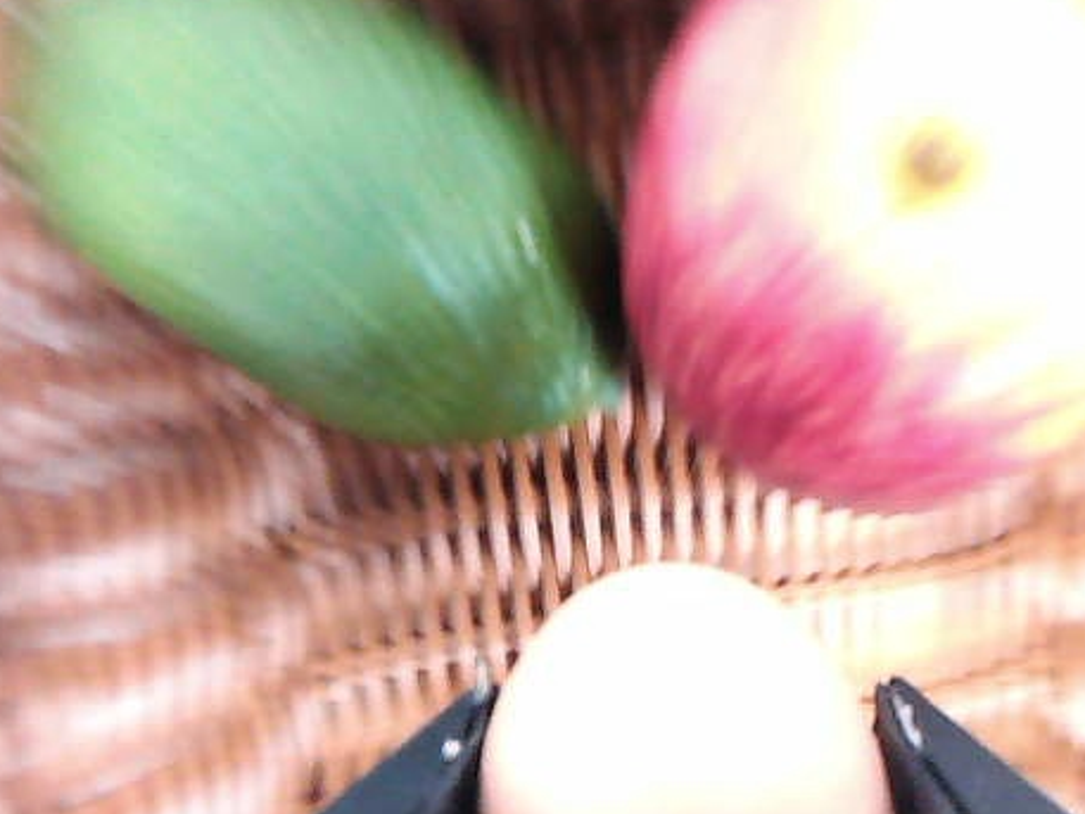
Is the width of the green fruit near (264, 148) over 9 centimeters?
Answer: no
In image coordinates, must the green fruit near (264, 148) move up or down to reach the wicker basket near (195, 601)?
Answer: down
